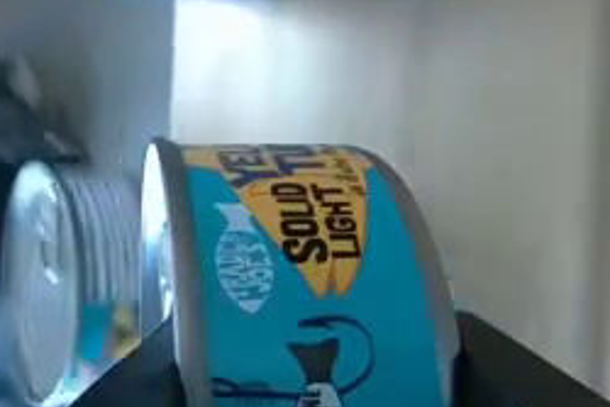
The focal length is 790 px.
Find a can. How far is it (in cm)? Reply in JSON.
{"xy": [296, 288], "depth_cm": 9.1}
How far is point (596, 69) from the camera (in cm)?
18.4
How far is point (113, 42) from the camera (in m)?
2.792
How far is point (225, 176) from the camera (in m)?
0.101
